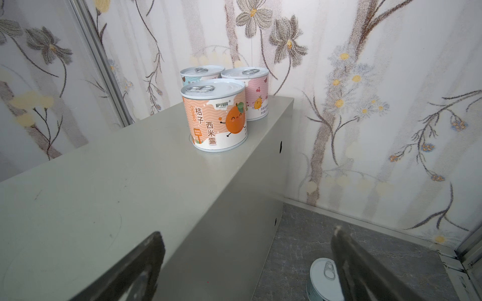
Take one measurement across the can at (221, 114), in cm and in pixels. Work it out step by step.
Actual size ≈ 6.7 cm
Edges: (187, 118), (245, 112)
Size in the image = sqrt((245 - 187)^2 + (118 - 112)^2) = 58 px
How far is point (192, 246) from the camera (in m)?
0.126
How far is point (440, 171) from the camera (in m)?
0.402
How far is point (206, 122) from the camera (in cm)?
18.3
